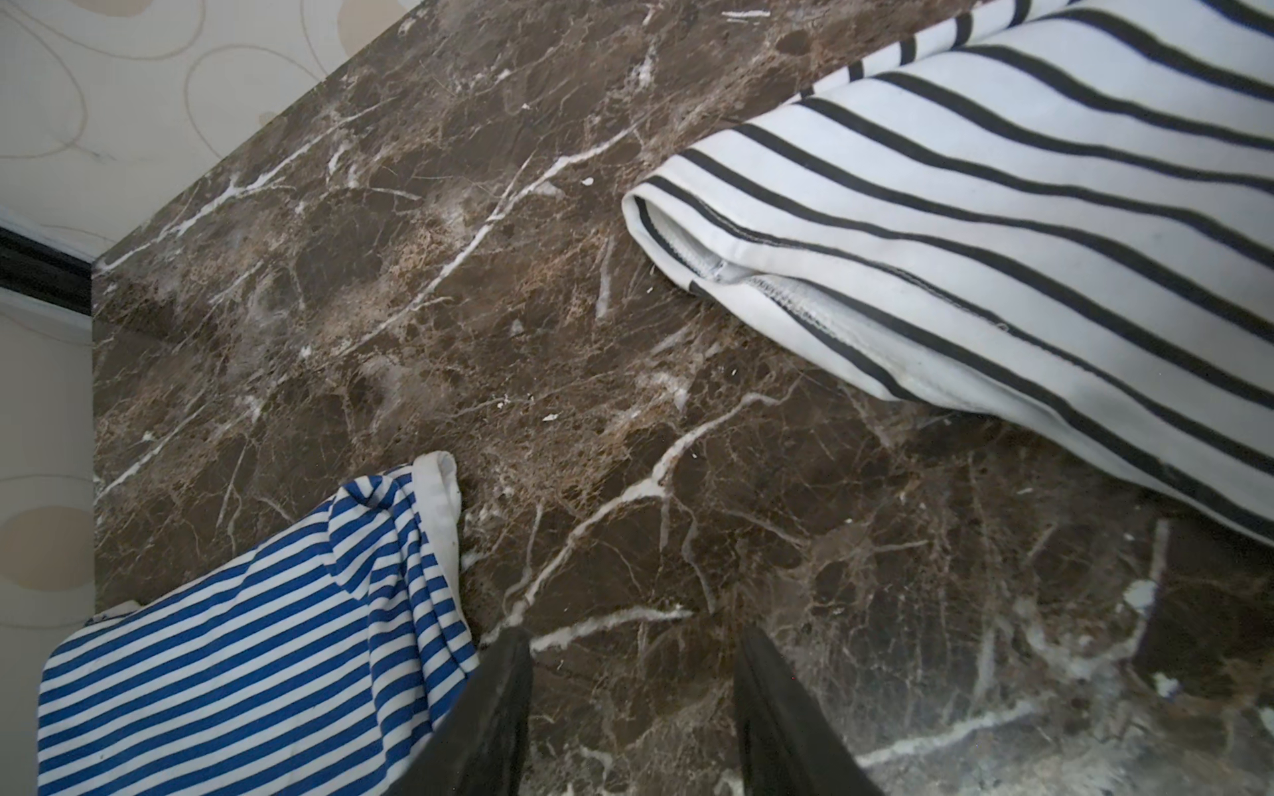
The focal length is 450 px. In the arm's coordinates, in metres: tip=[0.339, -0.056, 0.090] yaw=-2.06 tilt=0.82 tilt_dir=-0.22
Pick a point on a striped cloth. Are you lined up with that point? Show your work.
Striped cloth: at (989, 225)
Going straight down, the gripper lands at: (692, 605)
Offset right in the image ≈ 0.116 m
Offset up in the image ≈ 0.123 m
Image right, in the arm's axes = (cos(yaw), sin(yaw)) = (cos(-2.06), sin(-2.06)) = (-0.470, -0.883)
Image up, in the arm's axes = (-sin(yaw), cos(yaw)) = (0.883, -0.470)
Move = offset right × image right + offset up × image up = 0.116 × (-0.470, -0.883) + 0.123 × (0.883, -0.470) = (0.054, -0.160) m
Target = tip + move = (0.339, -0.056) + (0.054, -0.160) = (0.393, -0.216) m
Length of the move = √(0.054² + (-0.160)²) = 0.169 m
Lined up (within 0.02 m)? 0.169 ≥ 0.02, so no
